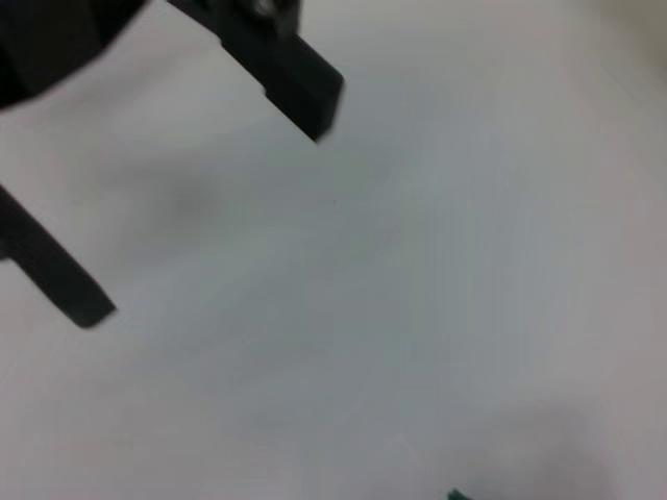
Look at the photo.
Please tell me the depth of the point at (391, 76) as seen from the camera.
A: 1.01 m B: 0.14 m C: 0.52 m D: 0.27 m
D: 0.27 m
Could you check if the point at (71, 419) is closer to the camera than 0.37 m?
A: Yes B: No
A: Yes
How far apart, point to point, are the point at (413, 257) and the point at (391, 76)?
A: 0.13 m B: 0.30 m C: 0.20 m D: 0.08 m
D: 0.08 m
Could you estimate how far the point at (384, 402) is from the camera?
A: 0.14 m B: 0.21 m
B: 0.21 m
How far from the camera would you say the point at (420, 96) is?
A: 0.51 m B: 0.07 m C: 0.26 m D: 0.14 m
C: 0.26 m
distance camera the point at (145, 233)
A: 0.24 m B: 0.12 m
A: 0.24 m
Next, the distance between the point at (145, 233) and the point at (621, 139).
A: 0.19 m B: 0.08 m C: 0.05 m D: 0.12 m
A: 0.19 m
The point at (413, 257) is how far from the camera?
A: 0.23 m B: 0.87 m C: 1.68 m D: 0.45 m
A: 0.23 m
